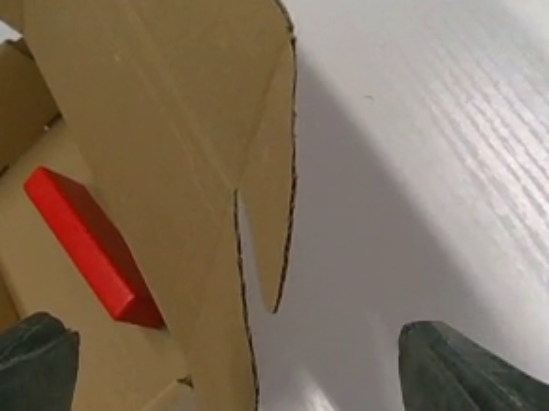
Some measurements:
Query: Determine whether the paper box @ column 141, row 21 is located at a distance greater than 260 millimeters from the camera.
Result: No.
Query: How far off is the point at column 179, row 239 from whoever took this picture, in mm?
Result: 208 millimeters.
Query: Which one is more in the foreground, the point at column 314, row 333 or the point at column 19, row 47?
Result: The point at column 314, row 333.
